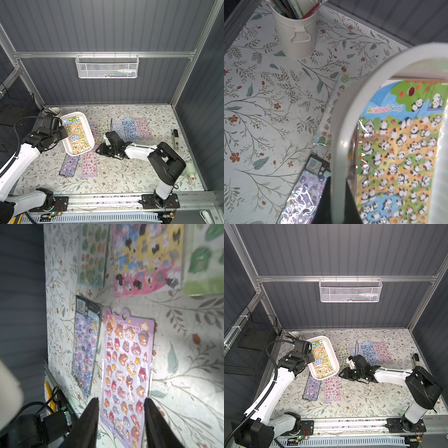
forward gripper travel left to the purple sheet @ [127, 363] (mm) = 81
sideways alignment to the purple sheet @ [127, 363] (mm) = right by 6
